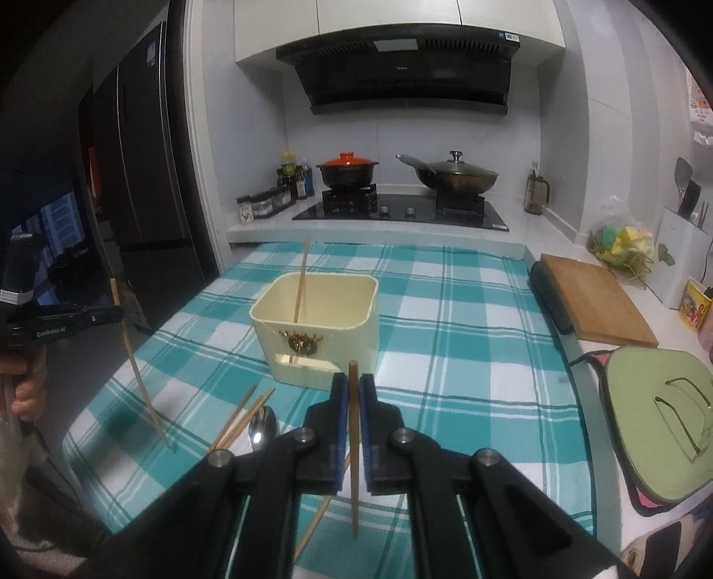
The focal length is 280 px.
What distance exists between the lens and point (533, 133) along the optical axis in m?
0.85

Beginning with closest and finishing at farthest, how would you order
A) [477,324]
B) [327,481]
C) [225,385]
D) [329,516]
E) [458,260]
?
[327,481], [329,516], [225,385], [477,324], [458,260]

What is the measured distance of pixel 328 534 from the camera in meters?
0.22

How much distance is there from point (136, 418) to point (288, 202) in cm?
107.6

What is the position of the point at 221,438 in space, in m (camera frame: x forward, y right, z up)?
(0.321, -0.182, -0.183)

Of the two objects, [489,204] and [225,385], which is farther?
[489,204]

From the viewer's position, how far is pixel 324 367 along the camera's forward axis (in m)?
0.36

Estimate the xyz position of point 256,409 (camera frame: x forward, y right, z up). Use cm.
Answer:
(36.5, -13.9, -14.8)

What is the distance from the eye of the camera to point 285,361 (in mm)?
381

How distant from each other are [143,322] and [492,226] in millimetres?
2268

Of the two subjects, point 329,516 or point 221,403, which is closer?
point 329,516

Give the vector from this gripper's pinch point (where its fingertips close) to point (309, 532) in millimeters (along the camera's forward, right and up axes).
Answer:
(87, -45, -203)

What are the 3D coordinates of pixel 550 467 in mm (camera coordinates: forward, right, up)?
(232, 252, -202)

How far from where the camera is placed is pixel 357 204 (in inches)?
39.39

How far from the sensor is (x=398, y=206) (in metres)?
1.01

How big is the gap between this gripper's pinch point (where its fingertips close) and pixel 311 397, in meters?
0.27

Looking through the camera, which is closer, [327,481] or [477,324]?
[327,481]

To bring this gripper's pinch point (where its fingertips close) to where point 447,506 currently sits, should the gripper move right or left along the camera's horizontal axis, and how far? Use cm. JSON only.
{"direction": "right", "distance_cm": 2.0}

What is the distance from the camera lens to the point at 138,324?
174.9 centimetres

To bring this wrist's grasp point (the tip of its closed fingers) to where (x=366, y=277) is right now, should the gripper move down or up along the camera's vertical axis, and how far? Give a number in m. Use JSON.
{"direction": "up", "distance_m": 0.083}

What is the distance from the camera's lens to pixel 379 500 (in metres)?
0.25

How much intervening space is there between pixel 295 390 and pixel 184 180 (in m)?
0.89

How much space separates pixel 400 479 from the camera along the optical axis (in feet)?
0.20

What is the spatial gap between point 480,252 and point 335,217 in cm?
49.9

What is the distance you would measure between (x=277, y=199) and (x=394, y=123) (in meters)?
0.65

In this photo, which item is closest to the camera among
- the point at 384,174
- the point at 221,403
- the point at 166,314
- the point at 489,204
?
the point at 221,403

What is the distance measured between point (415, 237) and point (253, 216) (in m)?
0.63
